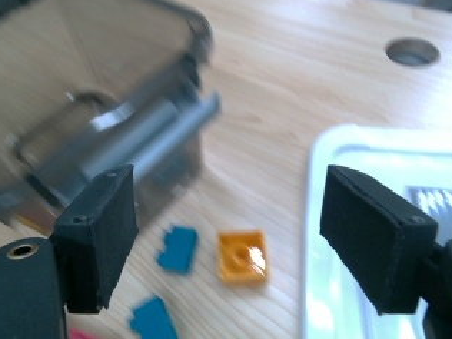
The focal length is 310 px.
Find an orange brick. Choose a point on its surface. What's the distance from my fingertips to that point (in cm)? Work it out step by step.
Where the fingertips would meet: pixel (228, 185), depth: about 11.2 cm
Orange brick: pixel (243, 256), depth: about 20.9 cm
Ahead = object depth - fingertip depth = 20.9 - 11.2 = 9.7 cm
Right of the fingertips: about 1.8 cm
Down from the fingertips: about 5.4 cm
Total distance = sqrt(ahead^2 + right^2 + down^2) = sqrt(9.7^2 + 1.8^2 + 5.4^2) = 11.2 cm
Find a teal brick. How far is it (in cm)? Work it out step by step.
Pixel: (178, 248)
Opposite edges: (171, 270), (182, 226)
Span in pixels = sqrt((182 - 171)^2 + (270 - 226)^2) = 45 px
Real span: about 3.2 cm
Distance = focal length * real span / span in pixels = 310 * 3.2 / 45 = 22.0 cm
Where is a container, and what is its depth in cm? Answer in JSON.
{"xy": [45, 103], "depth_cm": 35.6}
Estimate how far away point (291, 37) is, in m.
0.364
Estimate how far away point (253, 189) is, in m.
0.256
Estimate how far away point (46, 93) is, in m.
0.350
